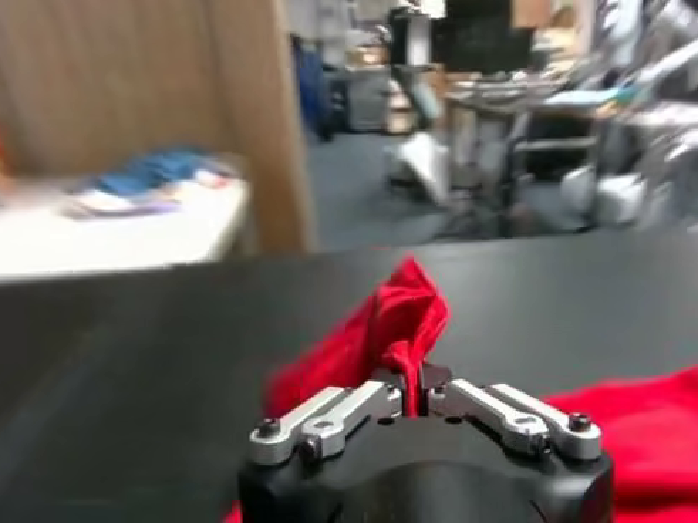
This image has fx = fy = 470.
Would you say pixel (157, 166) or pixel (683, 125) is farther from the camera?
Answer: Pixel (683, 125).
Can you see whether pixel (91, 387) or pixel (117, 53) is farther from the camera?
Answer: Pixel (117, 53).
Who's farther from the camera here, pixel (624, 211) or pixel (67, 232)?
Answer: Pixel (624, 211).
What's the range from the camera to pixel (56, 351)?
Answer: 466 mm.
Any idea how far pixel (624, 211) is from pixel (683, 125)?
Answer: 1367 mm.
